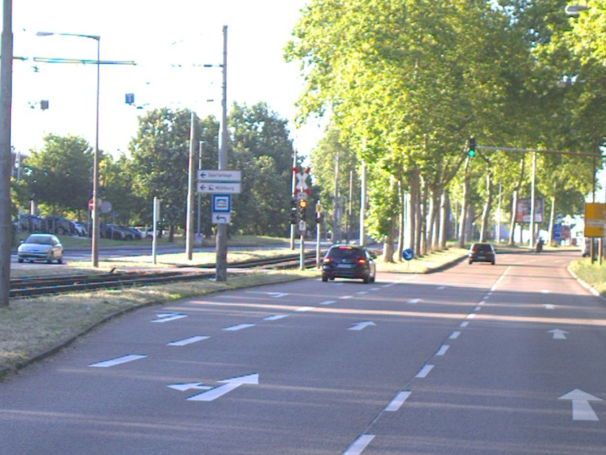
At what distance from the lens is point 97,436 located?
17698 mm

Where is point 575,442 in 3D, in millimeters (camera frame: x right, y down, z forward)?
(2291, 1793, 19092)

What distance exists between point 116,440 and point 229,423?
2.30m

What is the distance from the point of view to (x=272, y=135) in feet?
232

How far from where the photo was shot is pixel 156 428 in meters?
18.6

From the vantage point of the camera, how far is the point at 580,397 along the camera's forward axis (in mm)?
24758

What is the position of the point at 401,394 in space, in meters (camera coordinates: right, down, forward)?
(1.06, 1.78, 24.17)

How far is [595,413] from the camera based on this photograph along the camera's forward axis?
22.5m

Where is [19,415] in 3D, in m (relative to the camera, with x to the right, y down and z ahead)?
(-2.46, 1.62, 19.42)

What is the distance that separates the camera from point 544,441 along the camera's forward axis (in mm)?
19131

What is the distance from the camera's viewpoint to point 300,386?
25.2 metres

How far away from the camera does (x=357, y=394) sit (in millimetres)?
24006

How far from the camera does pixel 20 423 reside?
61.4 ft
